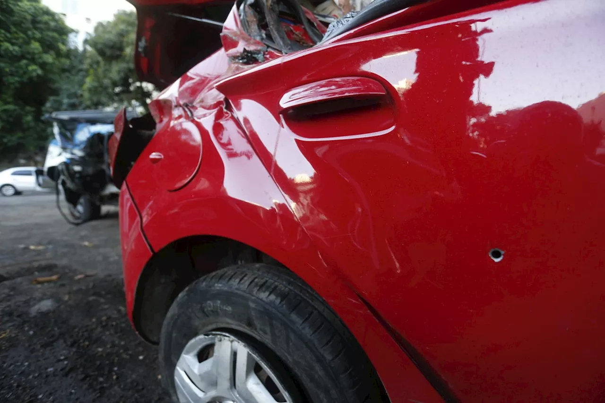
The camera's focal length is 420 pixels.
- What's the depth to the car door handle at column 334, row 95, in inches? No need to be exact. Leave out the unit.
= 31
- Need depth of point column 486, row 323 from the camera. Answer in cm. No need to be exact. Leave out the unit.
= 73
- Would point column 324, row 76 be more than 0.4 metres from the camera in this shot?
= Yes.
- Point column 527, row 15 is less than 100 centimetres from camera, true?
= Yes.
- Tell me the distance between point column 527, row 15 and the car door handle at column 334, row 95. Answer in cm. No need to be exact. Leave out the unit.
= 34
